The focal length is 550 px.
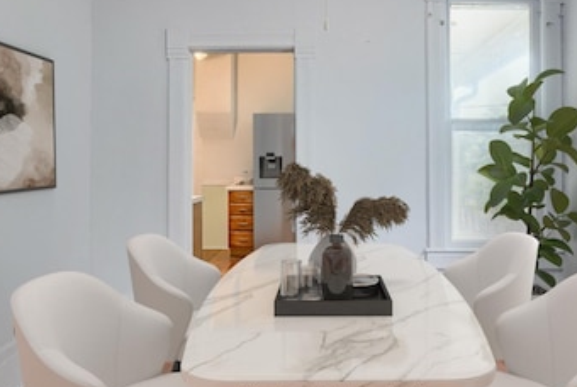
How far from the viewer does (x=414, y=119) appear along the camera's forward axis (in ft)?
12.5

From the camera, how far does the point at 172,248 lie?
8.31 ft

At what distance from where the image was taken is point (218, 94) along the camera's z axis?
286 inches

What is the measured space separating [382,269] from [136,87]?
250 centimetres

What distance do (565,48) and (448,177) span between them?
1208 millimetres

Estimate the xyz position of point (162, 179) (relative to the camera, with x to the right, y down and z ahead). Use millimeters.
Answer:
(-886, -106, 3976)

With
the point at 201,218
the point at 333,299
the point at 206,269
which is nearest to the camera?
the point at 333,299

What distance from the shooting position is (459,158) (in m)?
3.86

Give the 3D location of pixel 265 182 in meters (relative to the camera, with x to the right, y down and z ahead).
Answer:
(-0.26, -0.14, 6.69)

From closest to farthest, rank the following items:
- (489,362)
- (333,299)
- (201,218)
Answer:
(489,362), (333,299), (201,218)

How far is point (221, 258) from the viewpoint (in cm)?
674

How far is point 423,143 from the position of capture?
12.5 feet

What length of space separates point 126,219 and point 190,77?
112 cm

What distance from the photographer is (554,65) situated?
371 cm

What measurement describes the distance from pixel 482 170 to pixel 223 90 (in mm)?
4522

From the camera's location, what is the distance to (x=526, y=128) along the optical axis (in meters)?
3.33

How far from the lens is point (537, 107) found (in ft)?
12.3

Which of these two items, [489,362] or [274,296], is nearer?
[489,362]

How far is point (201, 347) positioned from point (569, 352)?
1.14 metres

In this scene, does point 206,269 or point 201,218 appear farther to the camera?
point 201,218

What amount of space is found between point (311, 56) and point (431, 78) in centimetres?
86

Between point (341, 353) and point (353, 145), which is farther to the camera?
point (353, 145)

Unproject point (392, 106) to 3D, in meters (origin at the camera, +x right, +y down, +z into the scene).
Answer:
(0.75, -0.62, 3.83)
